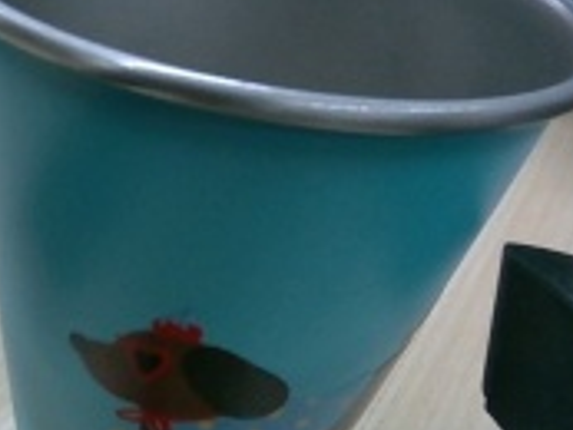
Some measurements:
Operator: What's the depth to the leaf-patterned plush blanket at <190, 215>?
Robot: leaf-patterned plush blanket not visible
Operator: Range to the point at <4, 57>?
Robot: 7.3 cm
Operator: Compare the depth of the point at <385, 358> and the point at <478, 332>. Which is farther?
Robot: the point at <478, 332>
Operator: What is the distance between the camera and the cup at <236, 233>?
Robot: 7.6 cm
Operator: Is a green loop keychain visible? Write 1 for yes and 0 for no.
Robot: 0
